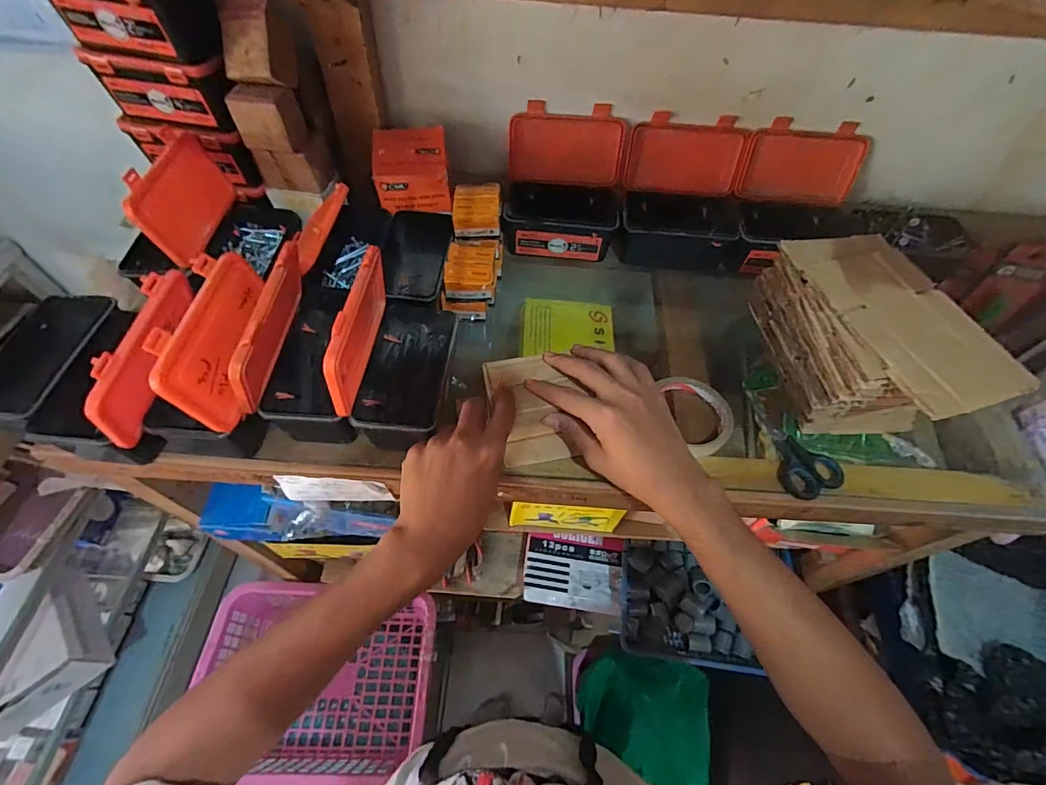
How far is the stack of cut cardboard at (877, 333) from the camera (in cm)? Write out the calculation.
Opposite edges: (779, 374), (1035, 376)
Physical span ≈ 26.2 cm
Span in pixels = √((1035 - 779)² + (376 - 374)²) = 256 px
Focal length ≈ 460 px
Distance from the camera = focal length × physical span / span in pixels = 460 × 26.2 / 256 = 47.1 cm
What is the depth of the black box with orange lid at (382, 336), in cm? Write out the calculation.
Opposite edges: (382, 256), (337, 415)
Physical span ≈ 15.2 cm
Span in pixels = √((382 - 337)² + (415 - 256)²) = 165 px
Distance from the camera = focal length × physical span / span in pixels = 460 × 15.2 / 165 = 42.4 cm
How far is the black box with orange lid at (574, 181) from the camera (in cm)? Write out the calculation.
Opposite edges: (540, 100), (540, 258)
Physical span ≈ 20.1 cm
Span in pixels = 258 - 100 = 158 px
Distance from the camera = focal length × physical span / span in pixels = 460 × 20.1 / 158 = 58.5 cm
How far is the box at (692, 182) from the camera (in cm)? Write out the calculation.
Opposite edges: (669, 111), (669, 269)
Physical span ≈ 20.2 cm
Span in pixels = 269 - 111 = 158 px
Distance from the camera = focal length × physical span / span in pixels = 460 × 20.2 / 158 = 58.8 cm
